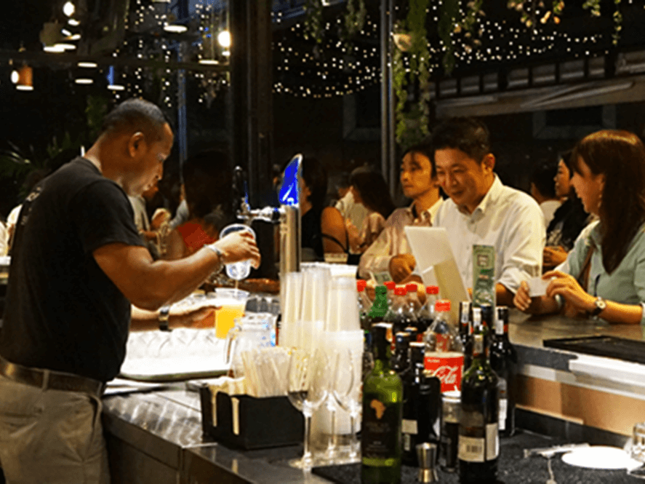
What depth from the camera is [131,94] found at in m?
5.76

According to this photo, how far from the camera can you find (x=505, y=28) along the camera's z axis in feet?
31.8

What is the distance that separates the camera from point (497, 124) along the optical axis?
10.9m

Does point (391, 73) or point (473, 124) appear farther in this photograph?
point (391, 73)

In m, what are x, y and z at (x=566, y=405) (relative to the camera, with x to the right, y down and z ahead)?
(0.61, 0.41, 2.24)

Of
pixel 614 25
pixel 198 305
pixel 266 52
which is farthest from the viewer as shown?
pixel 614 25

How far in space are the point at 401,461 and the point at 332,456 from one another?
22 cm

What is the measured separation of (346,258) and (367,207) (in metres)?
1.09

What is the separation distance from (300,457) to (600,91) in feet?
26.9

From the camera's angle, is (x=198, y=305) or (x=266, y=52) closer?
(x=198, y=305)

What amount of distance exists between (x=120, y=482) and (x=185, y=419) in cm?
36

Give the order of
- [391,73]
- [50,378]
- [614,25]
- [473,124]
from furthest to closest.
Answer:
[614,25]
[391,73]
[473,124]
[50,378]

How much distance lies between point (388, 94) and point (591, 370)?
5208 millimetres

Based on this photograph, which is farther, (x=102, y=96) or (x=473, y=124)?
(x=102, y=96)

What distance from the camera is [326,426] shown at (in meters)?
2.06

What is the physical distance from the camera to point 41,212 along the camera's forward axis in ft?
8.72

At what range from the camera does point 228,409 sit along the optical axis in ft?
7.07

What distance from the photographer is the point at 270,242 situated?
5.26 meters

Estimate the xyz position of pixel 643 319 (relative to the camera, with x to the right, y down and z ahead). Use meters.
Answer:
(1.06, 0.26, 2.97)

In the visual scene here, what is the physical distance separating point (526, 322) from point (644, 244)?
514 millimetres

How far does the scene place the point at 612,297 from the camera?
3165 millimetres

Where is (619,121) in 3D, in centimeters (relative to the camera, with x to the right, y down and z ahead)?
(315, -128, 951)

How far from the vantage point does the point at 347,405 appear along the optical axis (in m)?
1.96
